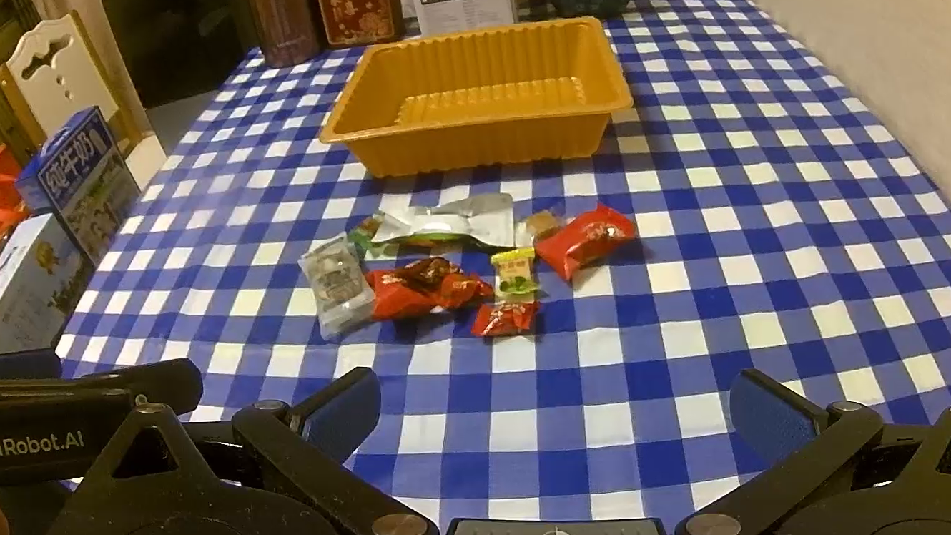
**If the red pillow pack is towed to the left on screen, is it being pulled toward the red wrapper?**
yes

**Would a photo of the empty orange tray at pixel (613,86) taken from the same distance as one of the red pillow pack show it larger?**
yes

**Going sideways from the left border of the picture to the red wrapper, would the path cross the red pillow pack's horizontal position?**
no

